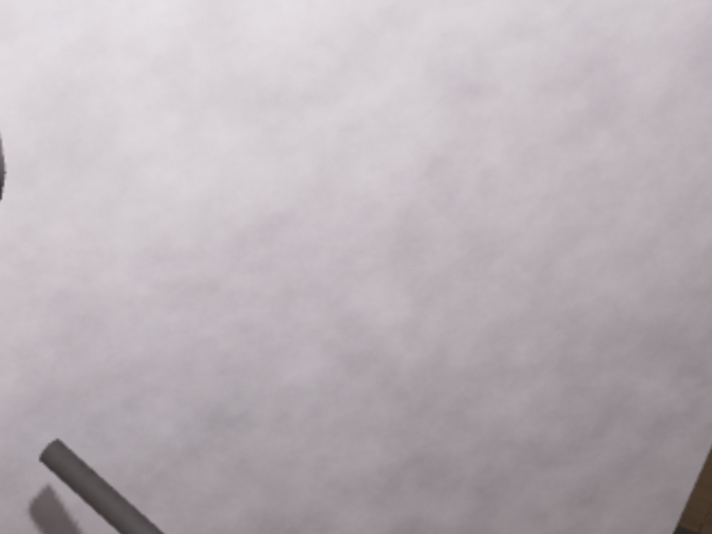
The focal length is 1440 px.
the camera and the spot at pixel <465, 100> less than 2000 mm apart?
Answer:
Yep
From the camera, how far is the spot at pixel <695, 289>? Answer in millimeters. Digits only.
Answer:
1282
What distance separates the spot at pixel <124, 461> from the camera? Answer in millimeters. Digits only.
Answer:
1223
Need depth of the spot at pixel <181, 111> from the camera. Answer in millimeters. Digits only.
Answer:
1013
